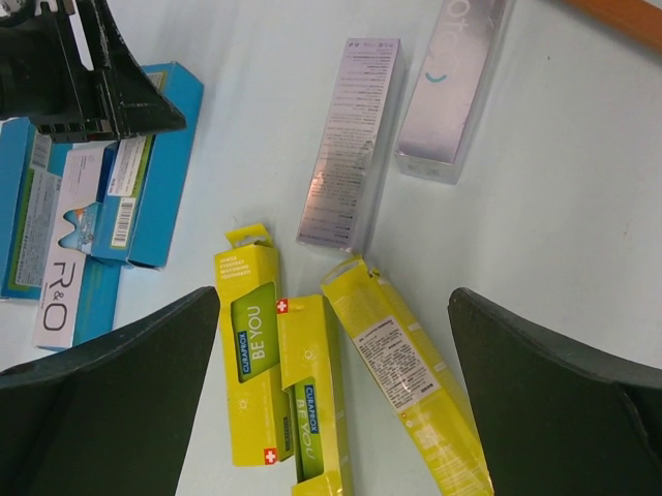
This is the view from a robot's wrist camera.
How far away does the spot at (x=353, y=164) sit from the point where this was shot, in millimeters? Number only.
292
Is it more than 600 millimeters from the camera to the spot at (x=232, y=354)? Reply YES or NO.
NO
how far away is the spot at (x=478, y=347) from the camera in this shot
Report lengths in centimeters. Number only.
11.9
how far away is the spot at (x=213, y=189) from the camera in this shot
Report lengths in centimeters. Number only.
37.2
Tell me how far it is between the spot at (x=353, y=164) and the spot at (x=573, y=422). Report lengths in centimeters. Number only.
24.1
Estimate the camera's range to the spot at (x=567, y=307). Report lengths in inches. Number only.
10.3
